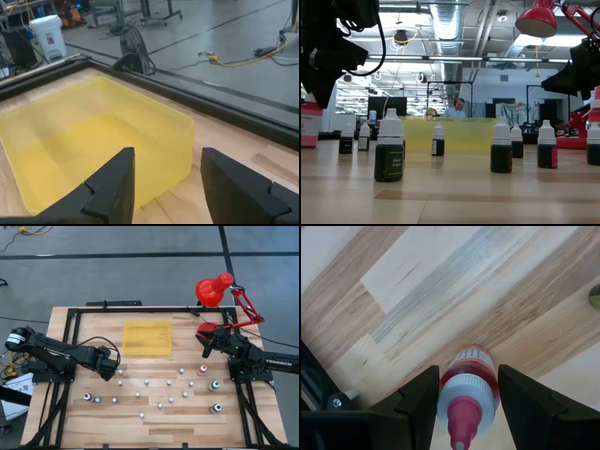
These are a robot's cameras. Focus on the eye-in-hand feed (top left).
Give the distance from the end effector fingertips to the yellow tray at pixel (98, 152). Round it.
30 cm.
